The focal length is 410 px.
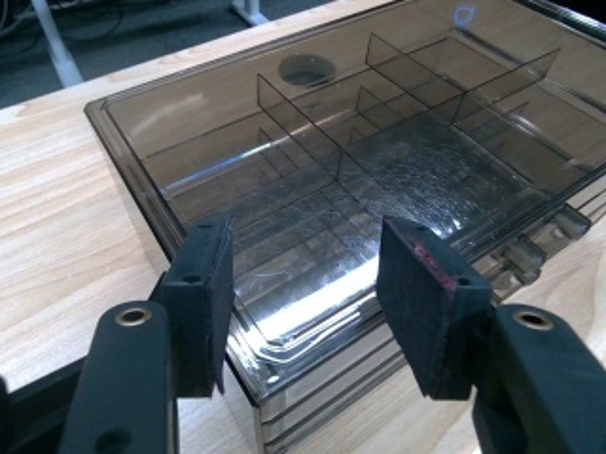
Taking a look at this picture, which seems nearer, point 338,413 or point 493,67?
point 338,413

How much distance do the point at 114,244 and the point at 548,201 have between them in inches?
8.38

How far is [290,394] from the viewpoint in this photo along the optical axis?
10.6cm

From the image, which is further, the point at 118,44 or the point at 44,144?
the point at 118,44

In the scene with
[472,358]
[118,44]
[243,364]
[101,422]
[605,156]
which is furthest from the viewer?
[118,44]

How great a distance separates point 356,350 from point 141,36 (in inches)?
68.39

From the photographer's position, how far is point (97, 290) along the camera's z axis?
21.6 centimetres

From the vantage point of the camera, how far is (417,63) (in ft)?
0.72

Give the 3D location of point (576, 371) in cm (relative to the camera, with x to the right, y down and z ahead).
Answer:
(3.7, 2.0, 5.8)

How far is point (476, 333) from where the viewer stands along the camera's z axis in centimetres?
7.4

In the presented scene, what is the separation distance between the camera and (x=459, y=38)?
263mm

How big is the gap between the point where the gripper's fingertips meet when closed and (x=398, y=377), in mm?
120

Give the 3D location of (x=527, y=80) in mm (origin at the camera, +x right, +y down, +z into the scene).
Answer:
(117, -77, 225)

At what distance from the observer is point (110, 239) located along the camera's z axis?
0.773 feet

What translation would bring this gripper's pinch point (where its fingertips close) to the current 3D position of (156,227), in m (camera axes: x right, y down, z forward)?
(-0.043, -0.007, 0.005)

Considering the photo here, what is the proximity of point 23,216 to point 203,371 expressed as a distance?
0.753 feet

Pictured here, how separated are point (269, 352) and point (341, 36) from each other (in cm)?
17.3

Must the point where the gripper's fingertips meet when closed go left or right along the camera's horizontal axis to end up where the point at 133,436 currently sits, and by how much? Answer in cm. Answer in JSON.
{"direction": "left", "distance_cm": 1.9}

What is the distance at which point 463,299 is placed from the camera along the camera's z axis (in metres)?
0.07

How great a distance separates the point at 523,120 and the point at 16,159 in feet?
1.07

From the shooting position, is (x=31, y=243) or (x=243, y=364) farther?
(x=31, y=243)

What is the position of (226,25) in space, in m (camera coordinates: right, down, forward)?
(-0.308, -0.805, 1.615)

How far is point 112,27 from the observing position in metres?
1.55

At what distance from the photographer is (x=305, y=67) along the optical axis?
210 mm

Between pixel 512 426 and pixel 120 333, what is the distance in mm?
61

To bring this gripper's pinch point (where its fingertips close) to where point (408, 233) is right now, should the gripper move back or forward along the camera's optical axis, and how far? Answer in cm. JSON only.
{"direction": "back", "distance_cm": 2.2}

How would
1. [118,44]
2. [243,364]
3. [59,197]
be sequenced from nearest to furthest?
1. [243,364]
2. [59,197]
3. [118,44]
